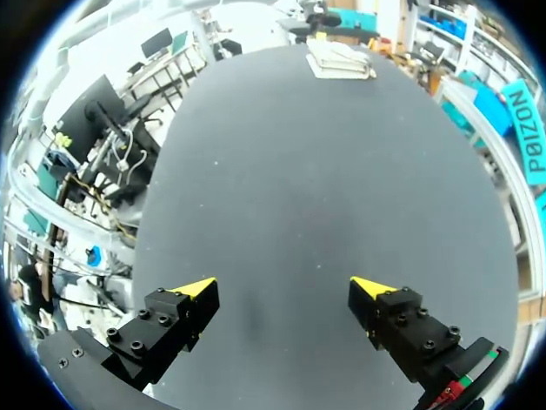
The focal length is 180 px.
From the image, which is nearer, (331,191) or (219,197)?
(331,191)

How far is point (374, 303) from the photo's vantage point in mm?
72

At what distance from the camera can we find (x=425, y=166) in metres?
0.214

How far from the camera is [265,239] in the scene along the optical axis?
20.9cm

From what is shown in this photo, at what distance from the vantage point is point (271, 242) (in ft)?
0.678

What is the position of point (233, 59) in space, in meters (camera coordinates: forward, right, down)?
(0.544, -0.163, -0.567)

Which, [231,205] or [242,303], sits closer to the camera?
[242,303]

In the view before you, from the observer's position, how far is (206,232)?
0.226m

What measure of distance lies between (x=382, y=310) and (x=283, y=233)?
151 millimetres

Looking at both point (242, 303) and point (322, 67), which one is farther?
point (322, 67)

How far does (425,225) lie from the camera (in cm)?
17.8

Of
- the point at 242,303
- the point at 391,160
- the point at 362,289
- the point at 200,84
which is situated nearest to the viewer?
the point at 362,289

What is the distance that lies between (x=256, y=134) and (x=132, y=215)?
99.8cm

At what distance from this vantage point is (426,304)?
0.136m

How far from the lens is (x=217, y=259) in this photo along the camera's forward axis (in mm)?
208

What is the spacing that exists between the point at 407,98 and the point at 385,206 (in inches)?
12.86

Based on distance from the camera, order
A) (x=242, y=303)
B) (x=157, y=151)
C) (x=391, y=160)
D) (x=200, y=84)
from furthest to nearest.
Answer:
(x=157, y=151) → (x=200, y=84) → (x=391, y=160) → (x=242, y=303)

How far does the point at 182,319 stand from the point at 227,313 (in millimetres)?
134

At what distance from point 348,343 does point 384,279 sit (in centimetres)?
8.1

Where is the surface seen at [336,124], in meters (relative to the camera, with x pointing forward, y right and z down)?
(0.275, 0.103, -0.135)

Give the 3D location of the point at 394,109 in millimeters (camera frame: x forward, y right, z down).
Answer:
(281, 244, -201)

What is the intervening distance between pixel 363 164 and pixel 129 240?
1.217 m

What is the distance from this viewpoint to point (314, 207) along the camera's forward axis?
21.6 centimetres
